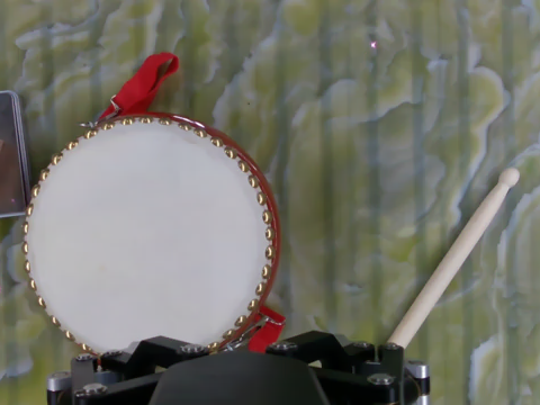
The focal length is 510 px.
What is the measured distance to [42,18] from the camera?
16.96 inches

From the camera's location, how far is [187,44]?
1.441 feet

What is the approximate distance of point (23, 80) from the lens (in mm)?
430

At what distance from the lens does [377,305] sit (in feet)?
1.486

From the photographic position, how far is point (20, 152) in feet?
1.379

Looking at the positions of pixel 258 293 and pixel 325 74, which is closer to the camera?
pixel 258 293

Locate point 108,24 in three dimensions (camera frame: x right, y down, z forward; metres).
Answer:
(-0.139, -0.154, 0.435)

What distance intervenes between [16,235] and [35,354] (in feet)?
0.344

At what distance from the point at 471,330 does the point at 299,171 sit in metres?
0.206

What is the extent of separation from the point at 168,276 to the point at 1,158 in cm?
20.1

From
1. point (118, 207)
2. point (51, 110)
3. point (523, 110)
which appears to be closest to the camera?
point (118, 207)

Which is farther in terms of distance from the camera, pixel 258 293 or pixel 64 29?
pixel 64 29

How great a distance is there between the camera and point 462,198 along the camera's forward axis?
457mm

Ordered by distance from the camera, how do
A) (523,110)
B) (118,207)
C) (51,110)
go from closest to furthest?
(118,207) → (51,110) → (523,110)

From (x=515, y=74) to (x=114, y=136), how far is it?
0.349 meters

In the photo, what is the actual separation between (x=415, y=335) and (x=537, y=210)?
15.3 cm

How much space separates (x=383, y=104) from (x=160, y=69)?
19.5 centimetres

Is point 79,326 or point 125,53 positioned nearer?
point 79,326

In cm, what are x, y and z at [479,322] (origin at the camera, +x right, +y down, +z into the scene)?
(18.4, 10.6, 45.9)

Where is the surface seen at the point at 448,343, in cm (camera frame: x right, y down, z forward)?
(15.7, 12.4, 45.8)

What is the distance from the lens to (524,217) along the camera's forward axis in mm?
461

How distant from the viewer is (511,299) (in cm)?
46.1

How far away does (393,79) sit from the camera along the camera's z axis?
1.484ft
